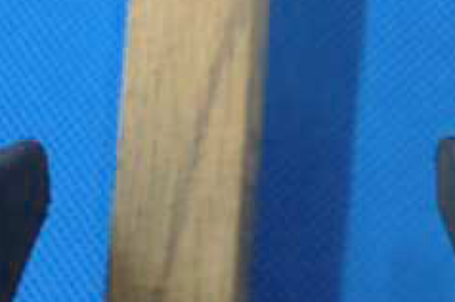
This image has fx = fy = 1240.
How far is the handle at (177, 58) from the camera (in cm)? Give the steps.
Physical span ≈ 2.0 cm
Endpoints: (125, 55), (260, 64)
Span in the image = √((260 − 125)² + (64 − 55)²) = 135 px
Distance from the camera = focal length × physical span / span in the image = 1240 × 2.0 / 135 = 18.4 cm
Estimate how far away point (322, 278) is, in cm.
18.2
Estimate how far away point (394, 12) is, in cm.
19.6
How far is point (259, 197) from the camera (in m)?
0.186
